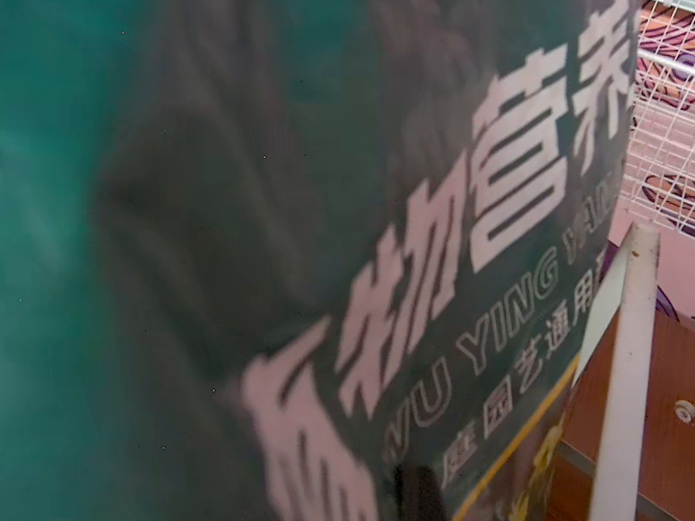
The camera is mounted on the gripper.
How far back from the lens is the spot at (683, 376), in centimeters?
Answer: 40.0 cm.
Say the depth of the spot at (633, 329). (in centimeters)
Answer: Close to 18.8 cm.
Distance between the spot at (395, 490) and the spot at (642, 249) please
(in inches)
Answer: approx 6.7 in
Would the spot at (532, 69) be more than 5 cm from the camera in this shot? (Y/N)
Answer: Y.
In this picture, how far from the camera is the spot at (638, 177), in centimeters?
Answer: The spot at (638, 177) sits about 45.1 cm away.
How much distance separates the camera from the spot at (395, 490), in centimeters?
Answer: Its depth is about 8.7 cm.
